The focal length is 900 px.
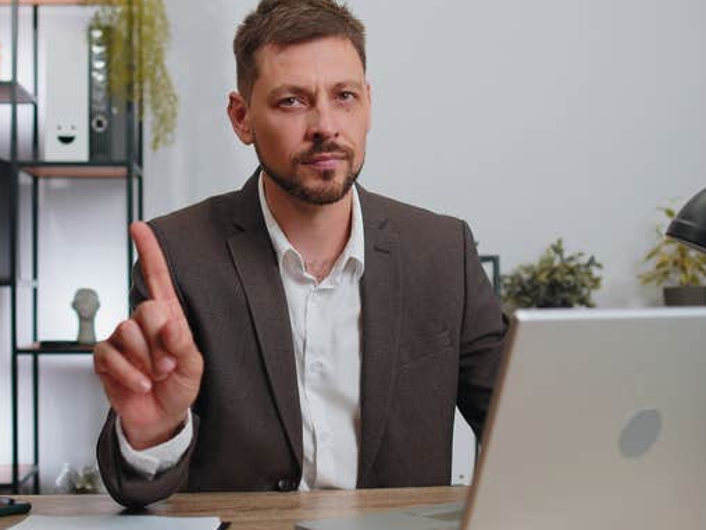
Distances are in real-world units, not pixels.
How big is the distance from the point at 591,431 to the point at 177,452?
0.54 m

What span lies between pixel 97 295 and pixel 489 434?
2.35 m

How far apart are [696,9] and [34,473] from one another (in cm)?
276

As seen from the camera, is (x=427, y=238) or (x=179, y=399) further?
(x=427, y=238)

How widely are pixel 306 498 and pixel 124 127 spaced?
1.90m

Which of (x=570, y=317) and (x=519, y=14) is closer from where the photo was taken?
(x=570, y=317)

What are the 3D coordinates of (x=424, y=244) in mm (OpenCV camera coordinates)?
(132, -39, 1675)

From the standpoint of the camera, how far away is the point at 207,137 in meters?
3.01

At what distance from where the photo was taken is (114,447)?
3.63 ft

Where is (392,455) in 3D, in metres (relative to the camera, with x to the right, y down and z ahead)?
(0.07, 0.32, 1.51)

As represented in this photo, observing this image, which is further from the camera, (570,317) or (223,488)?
(223,488)

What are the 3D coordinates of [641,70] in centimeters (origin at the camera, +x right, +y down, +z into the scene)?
(101, -69, 323)

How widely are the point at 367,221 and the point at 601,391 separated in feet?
2.99

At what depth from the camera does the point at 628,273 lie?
10.5 ft

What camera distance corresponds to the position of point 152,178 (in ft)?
9.79

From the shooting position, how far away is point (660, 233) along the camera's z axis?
322cm

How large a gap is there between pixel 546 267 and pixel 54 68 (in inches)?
66.5

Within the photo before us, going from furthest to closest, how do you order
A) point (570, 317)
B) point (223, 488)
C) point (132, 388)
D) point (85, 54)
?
point (85, 54)
point (223, 488)
point (132, 388)
point (570, 317)

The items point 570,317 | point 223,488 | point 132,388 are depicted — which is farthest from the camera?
point 223,488

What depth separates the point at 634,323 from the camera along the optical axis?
30.7 inches

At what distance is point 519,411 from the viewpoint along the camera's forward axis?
0.75m

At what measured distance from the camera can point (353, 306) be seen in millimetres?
1590

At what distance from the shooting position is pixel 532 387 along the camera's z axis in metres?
0.75
